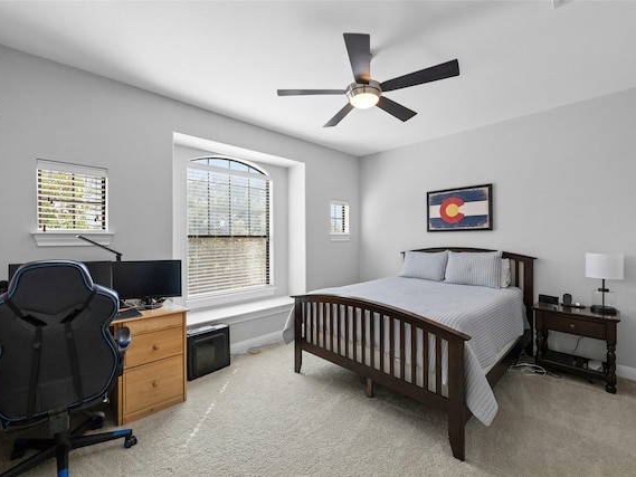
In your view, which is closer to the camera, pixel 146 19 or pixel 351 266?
pixel 146 19

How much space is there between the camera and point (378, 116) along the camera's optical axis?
11.1ft

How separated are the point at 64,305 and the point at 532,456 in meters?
2.76

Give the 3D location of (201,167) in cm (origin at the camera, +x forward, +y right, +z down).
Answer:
(366, -139, -86)

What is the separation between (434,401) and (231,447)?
1331 mm

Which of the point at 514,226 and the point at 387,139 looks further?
the point at 387,139

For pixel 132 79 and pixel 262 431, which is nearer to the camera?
pixel 262 431

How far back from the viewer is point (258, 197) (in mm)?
4242

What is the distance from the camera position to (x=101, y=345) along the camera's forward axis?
5.44 ft

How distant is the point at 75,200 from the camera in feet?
8.28

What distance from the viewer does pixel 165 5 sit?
1.81 metres

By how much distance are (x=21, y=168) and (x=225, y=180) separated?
6.25 ft

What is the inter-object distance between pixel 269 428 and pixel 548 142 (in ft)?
12.7

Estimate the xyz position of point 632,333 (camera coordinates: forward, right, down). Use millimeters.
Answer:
(2758, 2950, 891)

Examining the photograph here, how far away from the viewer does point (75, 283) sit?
155 cm

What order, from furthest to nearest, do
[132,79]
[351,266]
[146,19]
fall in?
[351,266] → [132,79] → [146,19]

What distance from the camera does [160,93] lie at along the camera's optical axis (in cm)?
293

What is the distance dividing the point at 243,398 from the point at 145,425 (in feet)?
2.28

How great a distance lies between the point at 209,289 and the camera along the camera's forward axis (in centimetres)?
375

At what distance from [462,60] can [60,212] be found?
11.2 feet

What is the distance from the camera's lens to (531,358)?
3.21 meters

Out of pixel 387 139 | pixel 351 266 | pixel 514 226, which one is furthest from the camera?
pixel 351 266

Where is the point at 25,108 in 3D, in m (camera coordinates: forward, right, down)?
(2.29, -2.17, -0.96)
